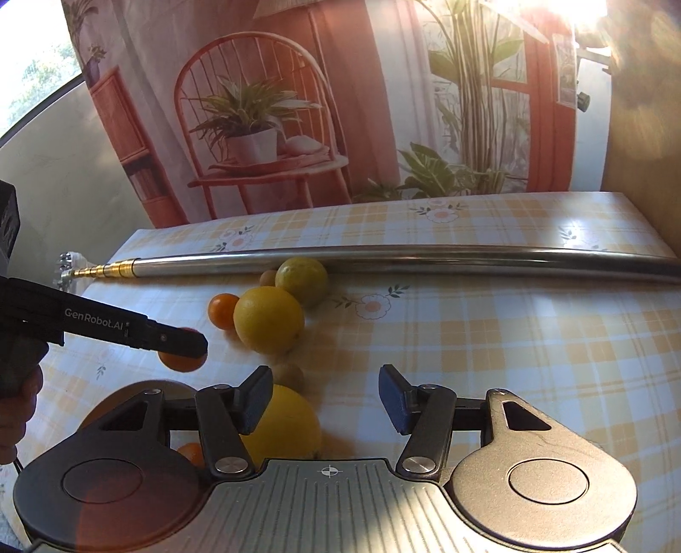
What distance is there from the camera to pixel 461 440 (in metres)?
0.17

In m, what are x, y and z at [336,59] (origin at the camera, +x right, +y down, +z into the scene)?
(0.018, -0.461, 0.488)

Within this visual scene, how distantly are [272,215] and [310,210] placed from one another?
6.2cm

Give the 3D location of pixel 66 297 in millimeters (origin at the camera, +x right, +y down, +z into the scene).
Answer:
(-125, 0, 114)

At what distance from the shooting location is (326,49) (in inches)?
18.64

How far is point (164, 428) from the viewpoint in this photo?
0.07 m

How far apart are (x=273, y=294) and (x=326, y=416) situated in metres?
0.10

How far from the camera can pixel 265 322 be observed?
236 mm

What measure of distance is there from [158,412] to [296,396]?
0.12 meters

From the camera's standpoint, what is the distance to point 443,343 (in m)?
0.23

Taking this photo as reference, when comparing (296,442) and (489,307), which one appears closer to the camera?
(296,442)

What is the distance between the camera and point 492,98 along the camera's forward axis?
44.4cm

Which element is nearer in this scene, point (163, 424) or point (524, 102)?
point (163, 424)

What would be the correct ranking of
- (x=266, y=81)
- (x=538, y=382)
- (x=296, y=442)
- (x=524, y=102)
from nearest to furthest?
(x=296, y=442), (x=538, y=382), (x=524, y=102), (x=266, y=81)

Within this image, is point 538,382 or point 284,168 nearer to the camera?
point 538,382

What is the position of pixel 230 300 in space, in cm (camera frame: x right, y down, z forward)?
(-9.0, 0.2, 28.7)

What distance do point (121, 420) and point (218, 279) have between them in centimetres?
31.0

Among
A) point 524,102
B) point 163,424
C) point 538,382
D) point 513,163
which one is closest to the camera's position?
point 163,424

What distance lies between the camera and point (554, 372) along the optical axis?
186 mm

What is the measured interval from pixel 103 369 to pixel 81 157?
1094mm

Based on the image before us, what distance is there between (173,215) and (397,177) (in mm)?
698

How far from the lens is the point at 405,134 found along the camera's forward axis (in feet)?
1.88

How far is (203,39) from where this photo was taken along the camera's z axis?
485mm
